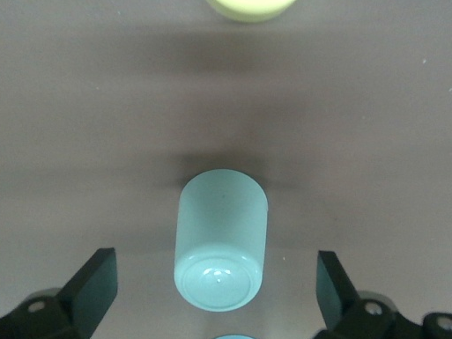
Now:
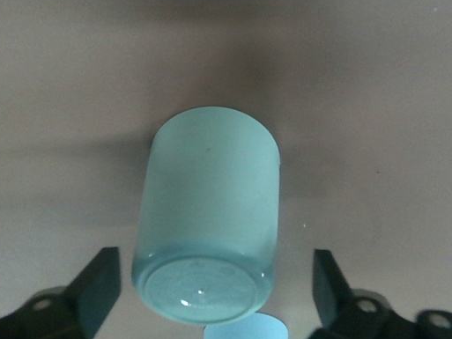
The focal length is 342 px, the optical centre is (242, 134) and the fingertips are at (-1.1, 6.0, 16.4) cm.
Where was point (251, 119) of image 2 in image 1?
[251, 179]
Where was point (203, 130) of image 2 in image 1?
[220, 184]
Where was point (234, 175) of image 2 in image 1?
[240, 212]
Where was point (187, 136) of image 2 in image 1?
[209, 187]
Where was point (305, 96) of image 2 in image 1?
[286, 166]
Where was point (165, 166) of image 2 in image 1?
[195, 204]
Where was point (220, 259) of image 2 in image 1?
[231, 260]
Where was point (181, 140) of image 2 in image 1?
[206, 189]
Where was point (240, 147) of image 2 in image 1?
[243, 196]
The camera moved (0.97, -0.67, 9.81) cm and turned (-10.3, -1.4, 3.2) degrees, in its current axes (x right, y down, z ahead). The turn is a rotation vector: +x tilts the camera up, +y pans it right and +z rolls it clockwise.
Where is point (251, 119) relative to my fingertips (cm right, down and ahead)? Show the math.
In image 1: (251, 179)
Lens distortion: small
Without the rotation = (251, 179) rotated by (10.3, 1.4, -3.2) degrees = (260, 116)
Shift in x = 260 − 251 = 9 px, too small to triangulate
Depth ≈ 18.6 cm
Right of the camera = (x − centre x) × depth / focal length = (251 − 242) × 18.6 / 342 = 0.5 cm
Down from the camera = (y − centre y) × depth / focal length = (119 − 134) × 18.6 / 342 = -0.8 cm
Offset = (right, down, depth) − fingertips = (0.5, -0.8, 18.6) − (-1.1, 6.0, 16.4) = (1.6, -6.8, 2.2) cm
Between the fingers? no
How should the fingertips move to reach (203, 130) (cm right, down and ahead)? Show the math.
In image 1: (220, 184)
Lens distortion: small
Without the rotation = (220, 184) rotated by (10.3, 1.4, -3.2) degrees = (230, 123)
Shift in x = 230 − 203 = 27 px
Pixels from centre = 230 − 242 = -12 px
Depth = (focal length × move right − pixels from centre × move ahead) / shift = (342 × 0.97 − (-12) × 9.81) / 27 = (331.74 − (-117.72)) / 27 = 449.46 / 27 = 16.6 cm
Right of the camera = (x − centre x) × depth / focal length = (203 − 242) × 16.6 / 342 = -1.9 cm
Down from the camera = (y − centre y) × depth / focal length = (130 − 134) × 16.6 / 342 = -0.2 cm
Offset = (right, down, depth) − fingertips = (-1.9, -0.2, 16.6) − (-1.1, 6.0, 16.4) = (-0.8, -6.2, 0.2) cm
Between the fingers? no
